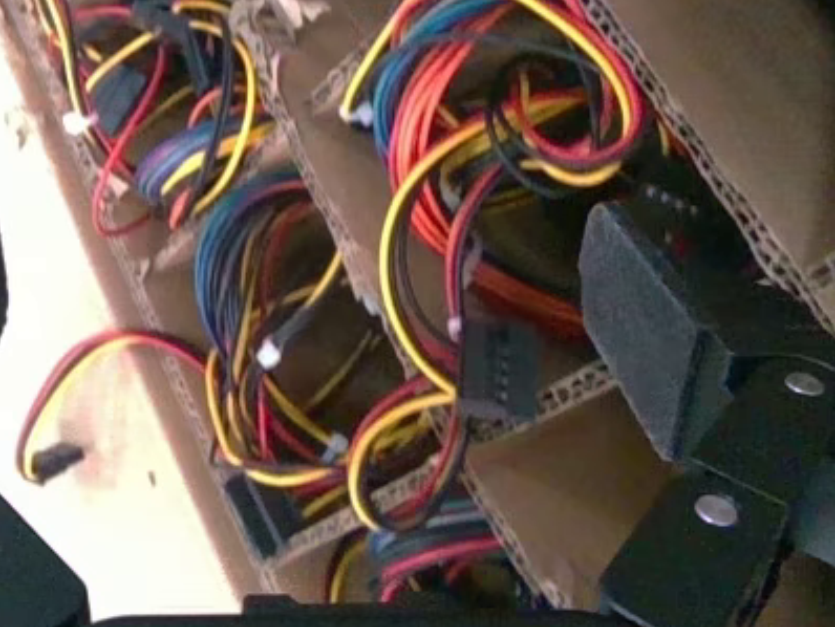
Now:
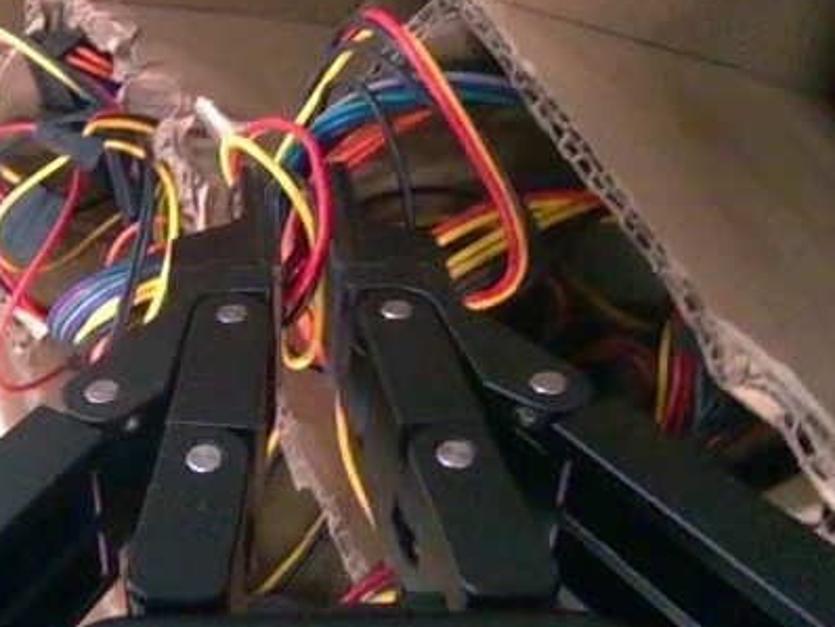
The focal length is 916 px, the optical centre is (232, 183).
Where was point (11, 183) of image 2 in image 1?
[95, 61]
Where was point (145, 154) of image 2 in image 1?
[222, 30]
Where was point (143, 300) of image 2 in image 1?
[225, 154]
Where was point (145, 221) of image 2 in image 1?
[225, 87]
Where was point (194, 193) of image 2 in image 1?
[267, 62]
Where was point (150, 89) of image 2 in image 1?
out of view
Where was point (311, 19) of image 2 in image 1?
out of view
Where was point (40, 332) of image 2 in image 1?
[121, 190]
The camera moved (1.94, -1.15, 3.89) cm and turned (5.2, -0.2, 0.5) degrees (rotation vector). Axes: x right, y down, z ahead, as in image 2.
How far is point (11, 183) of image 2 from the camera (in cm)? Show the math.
Same point in image 1: (95, 61)
Lens distortion: small
Corrected for the turn = (95, 61) rotated by (-5.2, 0.2, -0.5) degrees = (99, 146)
Disparity in x = 99 - 11 = 88 px
Pixels from centre = 99 - 232 = -133 px
Depth = (focal length * move right - pixels from centre * move ahead) / disparity = (916 * 1.94 - (-133) * 3.89) / 88 = (1777.04 - (-517.37)) / 88 = 2294.41 / 88 = 26.1 cm
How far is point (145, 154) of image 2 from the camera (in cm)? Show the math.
Same point in image 1: (222, 30)
Lens distortion: small
Corrected for the turn = (222, 30) rotated by (-5.2, 0.2, -0.5) degrees = (224, 114)
Disparity in x = 224 - 145 = 79 px
Pixels from centre = 224 - 232 = -8 px
Depth = (focal length * move right - pixels from centre * move ahead) / disparity = (916 * 1.94 - (-8) * 3.89) / 79 = (1777.04 - (-31.12)) / 79 = 1808.16 / 79 = 22.9 cm
